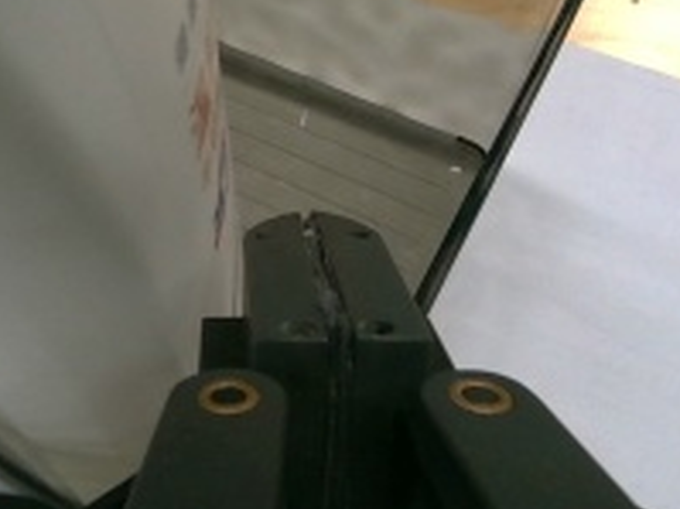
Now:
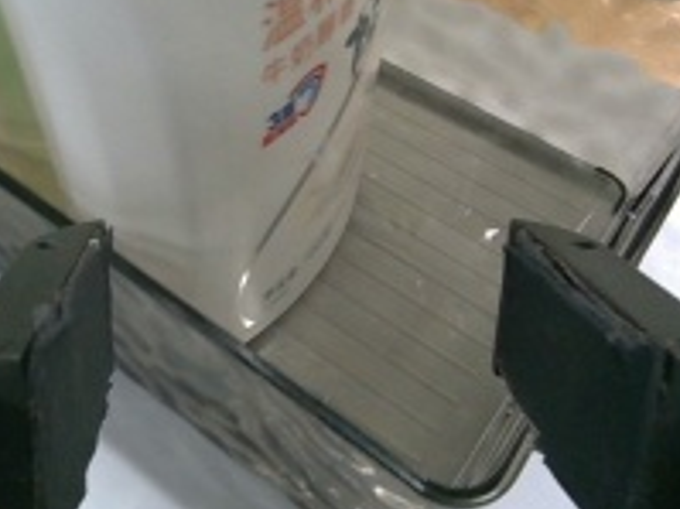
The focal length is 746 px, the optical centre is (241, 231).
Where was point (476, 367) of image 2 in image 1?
hidden
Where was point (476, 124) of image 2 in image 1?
[329, 104]
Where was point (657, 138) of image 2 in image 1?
[509, 101]
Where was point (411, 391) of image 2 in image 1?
hidden
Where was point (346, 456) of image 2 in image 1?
out of view
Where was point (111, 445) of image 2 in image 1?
out of view
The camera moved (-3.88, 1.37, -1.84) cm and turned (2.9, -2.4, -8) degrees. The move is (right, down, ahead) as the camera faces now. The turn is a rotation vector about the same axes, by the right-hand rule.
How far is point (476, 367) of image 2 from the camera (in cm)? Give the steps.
Same point in image 1: hidden, so can't triangulate
Depth by eye ≈ 21.1 cm
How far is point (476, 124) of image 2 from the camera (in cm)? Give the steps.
Same point in image 1: (329, 104)
Lens distortion: small
Corrected for the turn = (329, 104) rotated by (-2.9, 2.4, 8) degrees = (374, 157)
Disparity in x = 374 − 476 = -102 px
Pixels from centre = 374 − 241 = 133 px
Depth = (focal length × move right − pixels from centre × move ahead) ÷ disparity = (746 × (-3.88) − 133 × (-1.84)) ÷ (-102) = (-2894.48 − (-244.72)) ÷ (-102) = -2649.76 ÷ (-102) = 26.0 cm
